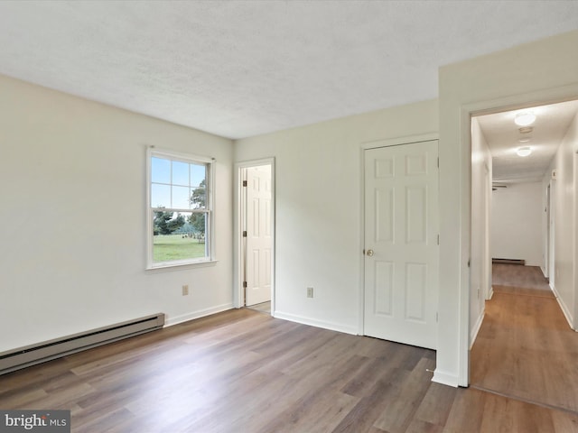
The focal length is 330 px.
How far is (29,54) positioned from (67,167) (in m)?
1.07

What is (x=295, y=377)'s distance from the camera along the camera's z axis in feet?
8.95

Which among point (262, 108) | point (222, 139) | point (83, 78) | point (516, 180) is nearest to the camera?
point (83, 78)

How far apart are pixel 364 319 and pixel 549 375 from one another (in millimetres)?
1636

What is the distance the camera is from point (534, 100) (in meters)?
2.30

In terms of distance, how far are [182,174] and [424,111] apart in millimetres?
2963

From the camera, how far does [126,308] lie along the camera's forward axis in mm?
3641

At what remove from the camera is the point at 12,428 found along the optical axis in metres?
2.08

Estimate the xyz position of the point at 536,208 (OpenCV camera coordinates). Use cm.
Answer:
(702, -22, 937)

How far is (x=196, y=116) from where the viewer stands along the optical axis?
384cm

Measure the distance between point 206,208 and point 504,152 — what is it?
493cm

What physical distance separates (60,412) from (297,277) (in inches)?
106

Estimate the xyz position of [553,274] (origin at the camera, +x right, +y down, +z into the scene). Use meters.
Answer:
(5.04, 1.11, 6.31)

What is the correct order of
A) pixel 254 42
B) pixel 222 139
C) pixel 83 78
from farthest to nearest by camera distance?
pixel 222 139, pixel 83 78, pixel 254 42

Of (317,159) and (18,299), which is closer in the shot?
(18,299)

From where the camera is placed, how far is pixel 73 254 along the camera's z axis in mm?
3215

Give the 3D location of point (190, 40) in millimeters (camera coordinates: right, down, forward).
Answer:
(-668, -1192, 2232)

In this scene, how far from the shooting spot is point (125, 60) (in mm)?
2508

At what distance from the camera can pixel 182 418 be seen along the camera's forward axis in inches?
84.7

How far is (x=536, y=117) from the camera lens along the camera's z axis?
3.73 m

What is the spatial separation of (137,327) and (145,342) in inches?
9.5

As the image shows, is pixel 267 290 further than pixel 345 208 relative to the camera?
Yes

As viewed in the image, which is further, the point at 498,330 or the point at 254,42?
the point at 498,330
